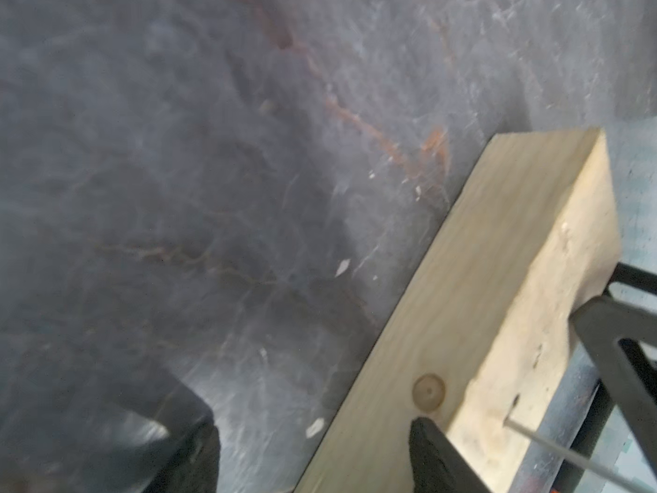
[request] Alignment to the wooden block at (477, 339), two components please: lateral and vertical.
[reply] 5.4 cm right, then 2.0 cm up.
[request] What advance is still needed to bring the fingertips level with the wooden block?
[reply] 1.9 cm.
